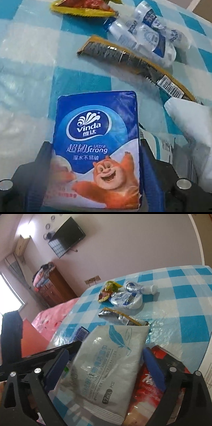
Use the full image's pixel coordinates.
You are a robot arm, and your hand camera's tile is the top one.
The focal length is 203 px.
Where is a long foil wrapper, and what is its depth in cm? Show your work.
Position in the image: (131, 64)
Edge pixels: (84, 43), (189, 91)
Span in pixels = sqrt((189 - 84)**2 + (91 - 43)**2) = 115 px
True span ~ 11.9 cm
Depth = focal length * true span / span in pixels = 203 * 11.9 / 115 = 21.0 cm
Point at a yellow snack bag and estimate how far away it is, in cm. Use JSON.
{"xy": [88, 1], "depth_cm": 21.6}
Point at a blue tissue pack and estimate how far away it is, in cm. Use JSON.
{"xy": [98, 150], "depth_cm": 10.4}
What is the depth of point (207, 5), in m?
0.929
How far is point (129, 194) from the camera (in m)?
0.088
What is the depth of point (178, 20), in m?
0.340
